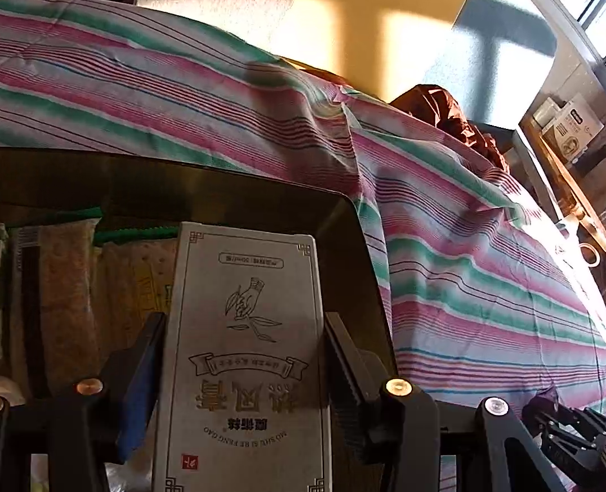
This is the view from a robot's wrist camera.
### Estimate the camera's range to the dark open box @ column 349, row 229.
Around 8.3 inches.

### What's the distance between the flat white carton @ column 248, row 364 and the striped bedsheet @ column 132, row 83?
The distance is about 10.6 inches.

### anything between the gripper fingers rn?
a white carton with Chinese writing

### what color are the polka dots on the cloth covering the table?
no polka dots, the cloth is striped

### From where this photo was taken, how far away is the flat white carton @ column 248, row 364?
Estimated at 3.9 inches.

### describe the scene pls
Black gripper fingers are on either side of a pale printed carton at a dark open box with beige packets in it, on a pink, green and white striped cloth in sunlight.

